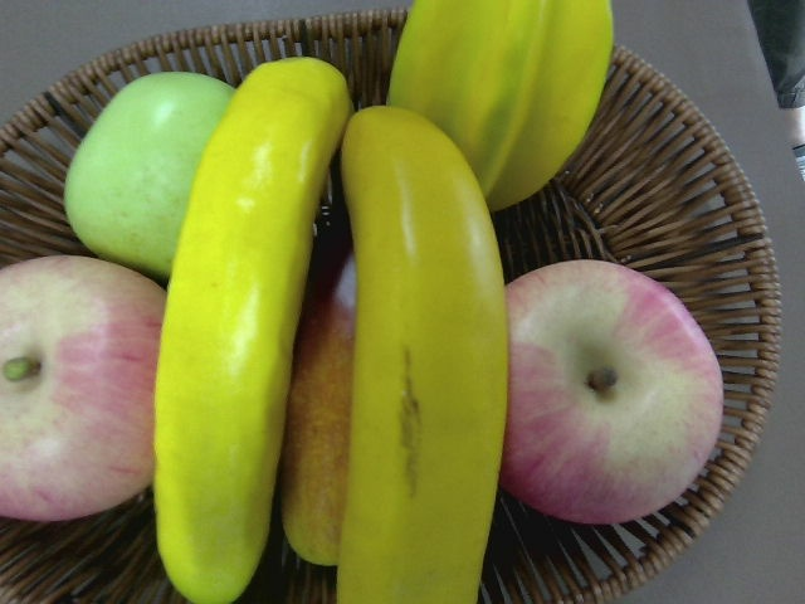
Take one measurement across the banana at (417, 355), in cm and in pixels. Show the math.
Actual span ≈ 4.0 cm
Edge pixels: (355, 355), (506, 357)
Span in pixels = √((506 - 355)² + (357 - 355)²) = 151 px
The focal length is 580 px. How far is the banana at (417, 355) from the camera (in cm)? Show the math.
Depth = focal length · actual span / span in pixels = 580 · 4.0 / 151 = 15.4 cm
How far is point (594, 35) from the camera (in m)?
0.19
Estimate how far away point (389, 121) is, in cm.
18.0
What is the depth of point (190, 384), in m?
0.16
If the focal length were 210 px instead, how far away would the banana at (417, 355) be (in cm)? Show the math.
Depth = focal length · actual span / span in pixels = 210 · 4.0 / 151 = 5.6 cm
